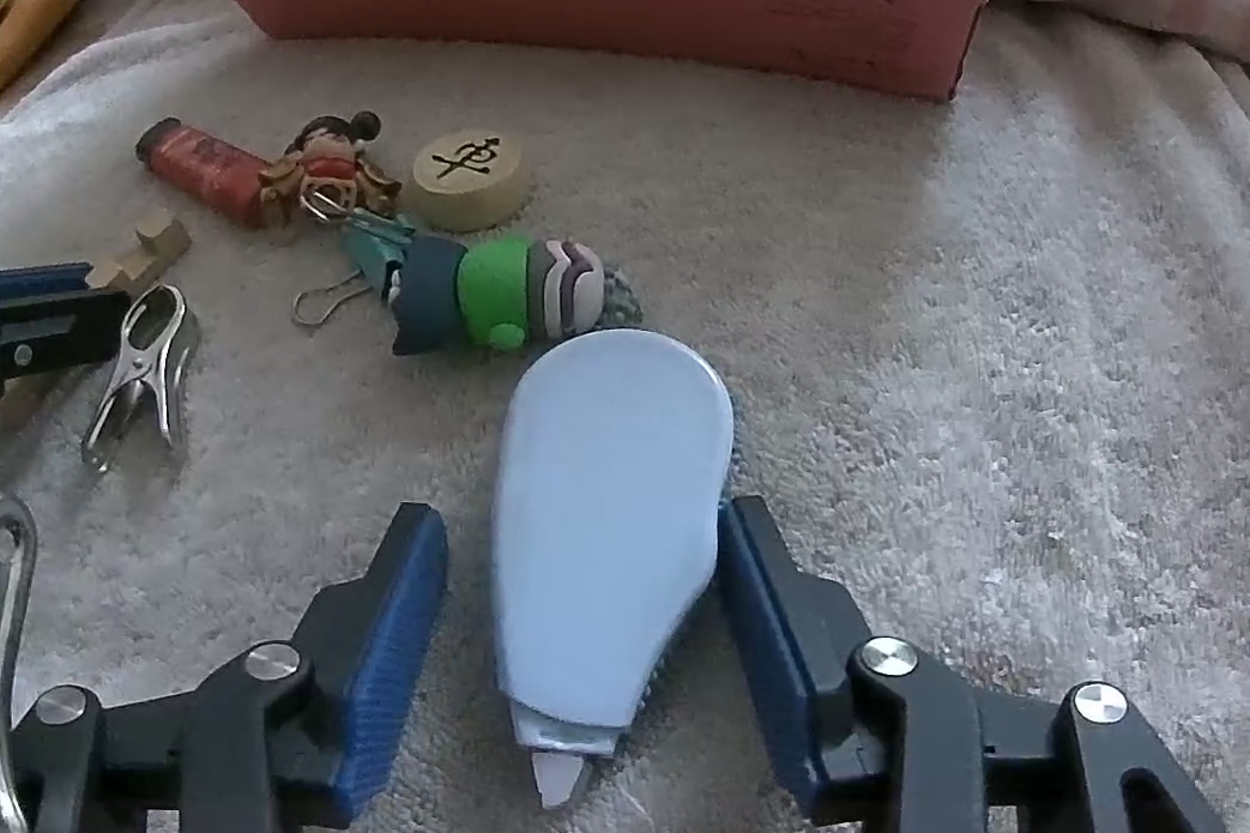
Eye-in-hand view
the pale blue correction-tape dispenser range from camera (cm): 11
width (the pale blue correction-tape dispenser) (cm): 3
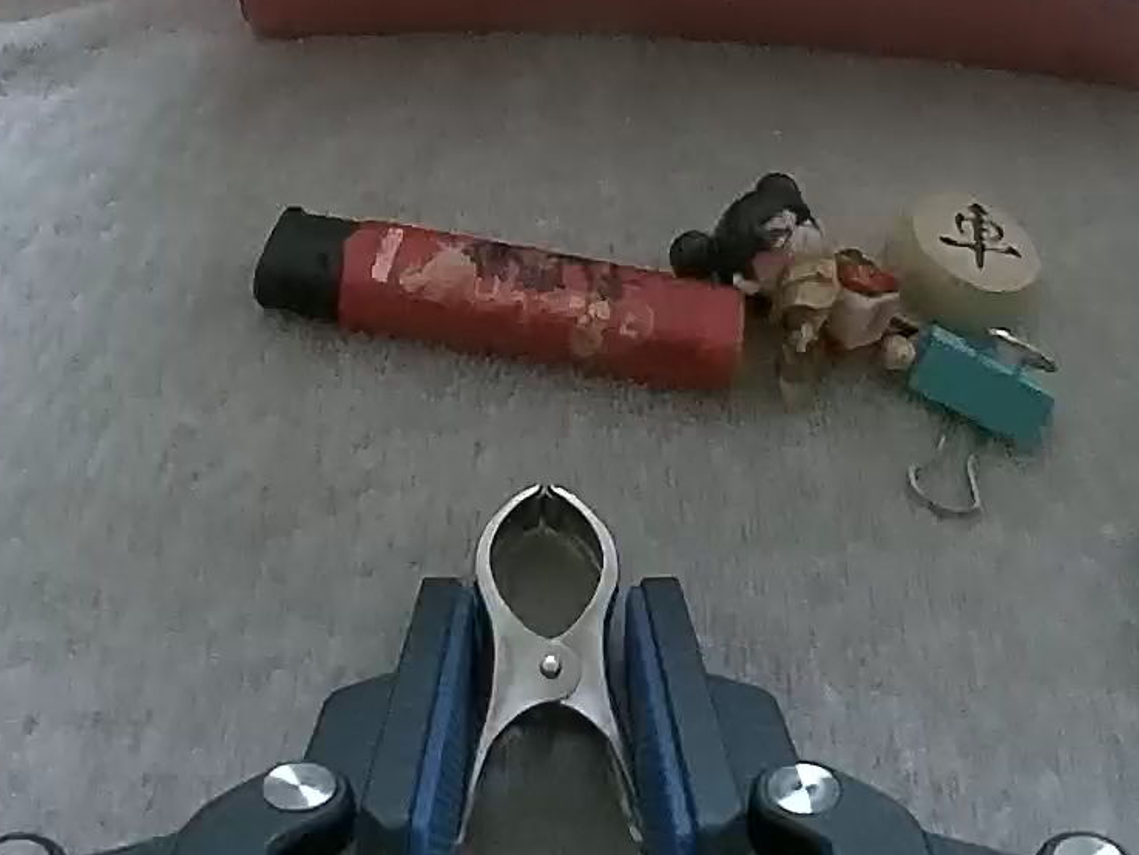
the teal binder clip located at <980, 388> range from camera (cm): 15
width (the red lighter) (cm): 2
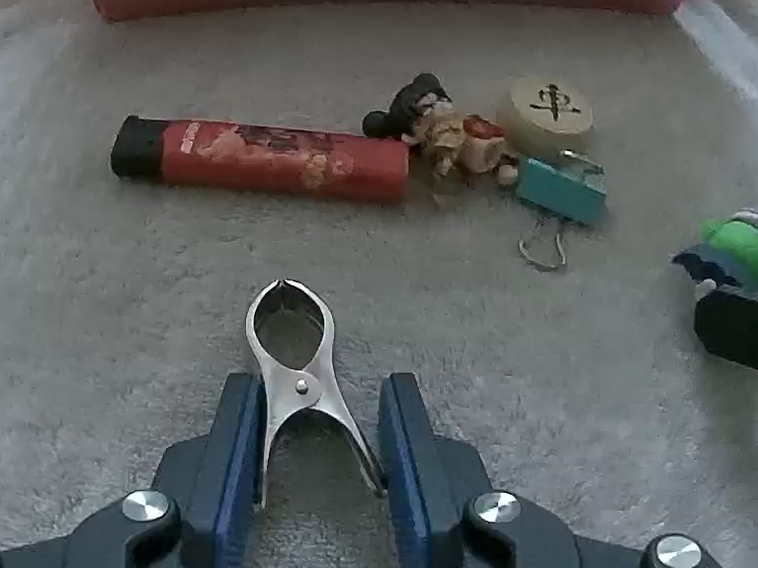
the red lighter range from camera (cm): 16
